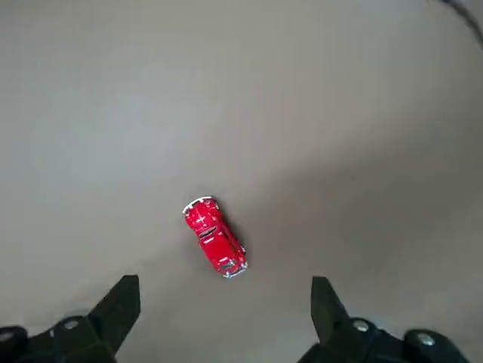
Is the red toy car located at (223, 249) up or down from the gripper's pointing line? Down.
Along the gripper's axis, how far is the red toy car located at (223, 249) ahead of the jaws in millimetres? 220 millimetres.
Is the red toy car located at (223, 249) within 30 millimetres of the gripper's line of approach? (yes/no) No.
